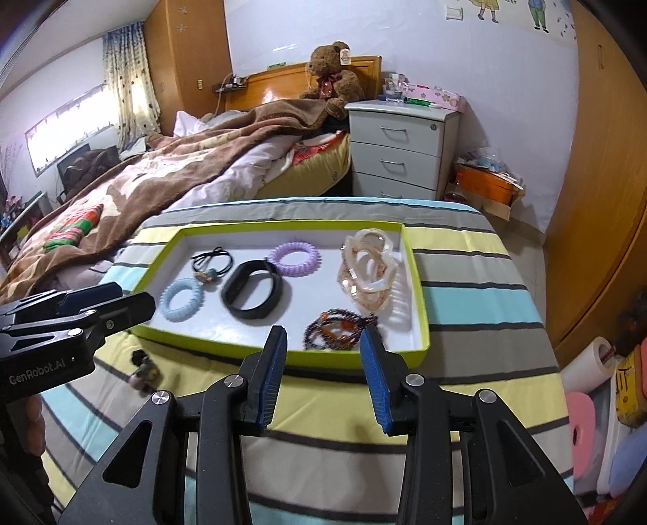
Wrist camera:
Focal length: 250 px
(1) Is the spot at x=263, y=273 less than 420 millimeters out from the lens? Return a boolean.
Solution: true
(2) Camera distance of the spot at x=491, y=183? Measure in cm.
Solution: 85.9 centimeters
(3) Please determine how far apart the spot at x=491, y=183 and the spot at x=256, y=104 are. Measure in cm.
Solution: 170.5 centimeters
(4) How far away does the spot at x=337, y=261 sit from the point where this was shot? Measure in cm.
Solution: 26.1 centimeters
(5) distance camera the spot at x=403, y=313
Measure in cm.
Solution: 20.7 centimeters
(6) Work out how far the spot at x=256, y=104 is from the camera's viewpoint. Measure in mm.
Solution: 1573 millimeters
